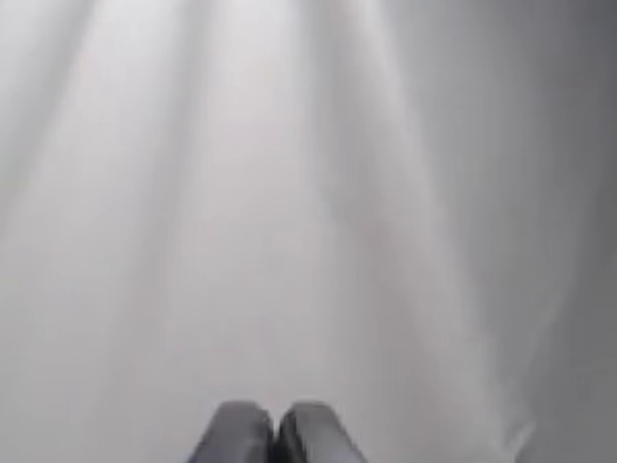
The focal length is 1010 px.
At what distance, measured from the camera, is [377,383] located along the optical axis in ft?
2.795

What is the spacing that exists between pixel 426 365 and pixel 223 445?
756 mm

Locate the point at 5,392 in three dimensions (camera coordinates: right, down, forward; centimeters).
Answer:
(-27.0, 14.3, 88.9)

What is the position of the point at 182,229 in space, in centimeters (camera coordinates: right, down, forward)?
(-11.0, -0.2, 87.4)

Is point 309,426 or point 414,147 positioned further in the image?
point 414,147

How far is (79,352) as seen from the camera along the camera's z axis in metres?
0.884

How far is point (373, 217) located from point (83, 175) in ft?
0.851

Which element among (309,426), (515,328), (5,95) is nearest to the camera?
(309,426)

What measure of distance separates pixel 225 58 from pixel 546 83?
0.872 feet

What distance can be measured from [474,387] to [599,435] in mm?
106

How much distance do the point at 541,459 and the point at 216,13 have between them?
18.25 inches

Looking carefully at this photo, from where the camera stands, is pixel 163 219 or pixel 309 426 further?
pixel 163 219

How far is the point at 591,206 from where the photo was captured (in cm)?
82.1

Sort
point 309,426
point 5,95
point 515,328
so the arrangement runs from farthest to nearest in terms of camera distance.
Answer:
point 5,95, point 515,328, point 309,426

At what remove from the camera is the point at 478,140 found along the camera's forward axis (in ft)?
2.724

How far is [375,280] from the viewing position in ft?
2.788

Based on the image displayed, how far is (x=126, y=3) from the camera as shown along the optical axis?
89.8cm

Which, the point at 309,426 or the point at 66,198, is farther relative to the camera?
the point at 66,198

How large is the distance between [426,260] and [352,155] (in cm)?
10.7

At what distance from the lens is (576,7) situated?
807 mm

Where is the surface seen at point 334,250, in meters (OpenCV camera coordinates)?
(0.022, 0.016, 0.855)

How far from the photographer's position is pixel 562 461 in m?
0.837

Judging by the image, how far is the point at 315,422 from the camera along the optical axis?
112 millimetres
